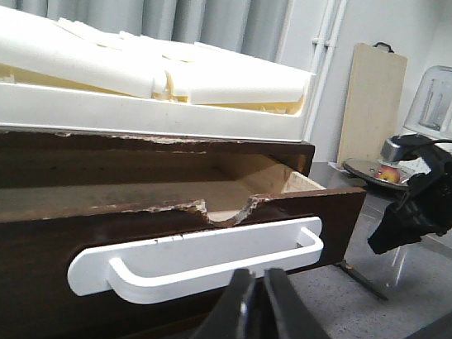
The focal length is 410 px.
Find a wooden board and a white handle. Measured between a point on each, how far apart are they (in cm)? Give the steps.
Wooden board: pixel (378, 69), depth ≈ 132.6 cm
White handle: pixel (164, 269), depth ≈ 26.7 cm
Offset in the image plane ≈ 60.8 cm
Depth offset = 132.6 − 26.7 = 105.9 cm
Straight-line distance = √(offset in the image plane² + depth offset²) = √(60.8² + 105.9²) = 122.1 cm
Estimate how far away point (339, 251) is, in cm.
40.2
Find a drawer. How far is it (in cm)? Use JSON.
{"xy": [78, 193], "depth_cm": 39.7}
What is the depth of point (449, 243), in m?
0.866
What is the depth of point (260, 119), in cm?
39.6
